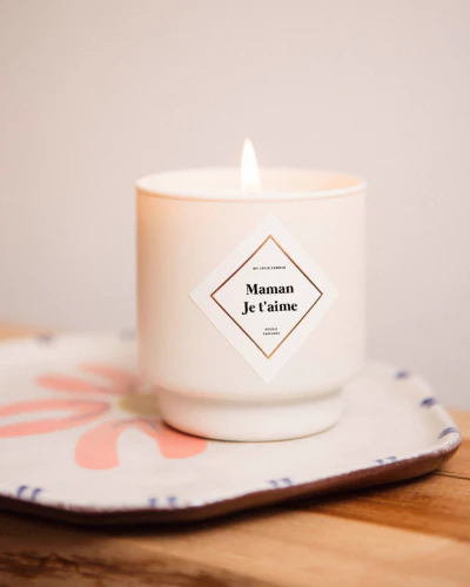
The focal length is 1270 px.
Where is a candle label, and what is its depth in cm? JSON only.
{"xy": [266, 297], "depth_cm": 43.0}
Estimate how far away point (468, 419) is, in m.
0.494
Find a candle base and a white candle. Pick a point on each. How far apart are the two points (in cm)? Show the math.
Candle base: pixel (250, 417), depth ≈ 44.3 cm
White candle: pixel (252, 298), depth ≈ 43.0 cm
Offset across the image ≈ 4.1 cm
Depth offset = 44.3 − 43.0 = 1.3 cm
Total distance = √(offset across the image² + depth offset²) = √(4.1² + 1.3²) = 4.3 cm
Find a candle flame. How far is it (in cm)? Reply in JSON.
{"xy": [249, 169], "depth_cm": 46.2}
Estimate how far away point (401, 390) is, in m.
0.509
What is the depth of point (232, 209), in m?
0.425
